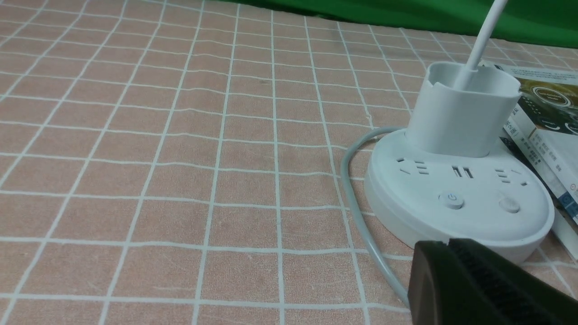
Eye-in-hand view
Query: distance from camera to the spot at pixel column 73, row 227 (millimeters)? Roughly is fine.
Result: 272 mm
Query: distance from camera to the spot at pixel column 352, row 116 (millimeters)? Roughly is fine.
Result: 417 mm
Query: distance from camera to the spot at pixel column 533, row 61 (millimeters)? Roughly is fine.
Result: 576 mm
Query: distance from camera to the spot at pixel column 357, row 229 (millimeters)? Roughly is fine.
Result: 295 mm
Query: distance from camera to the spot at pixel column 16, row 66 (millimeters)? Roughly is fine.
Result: 425 mm
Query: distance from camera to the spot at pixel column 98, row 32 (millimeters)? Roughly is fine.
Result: 507 mm
